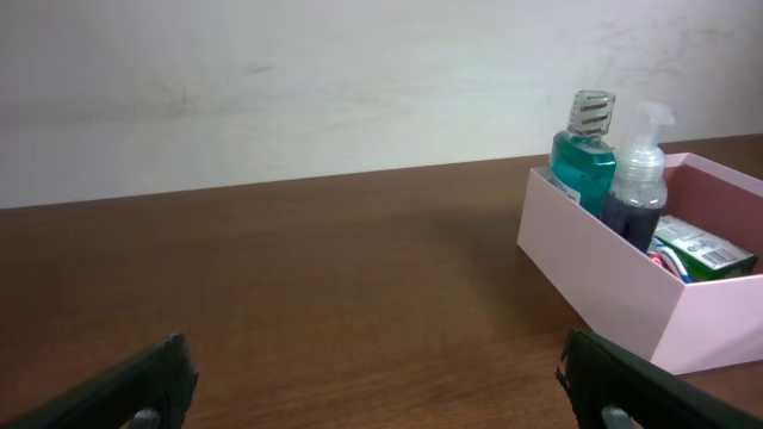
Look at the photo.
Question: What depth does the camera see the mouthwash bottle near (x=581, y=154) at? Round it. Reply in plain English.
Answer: The camera is 33cm from the mouthwash bottle near (x=581, y=154).

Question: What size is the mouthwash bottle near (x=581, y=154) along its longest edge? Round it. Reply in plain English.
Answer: Approximately 10cm.

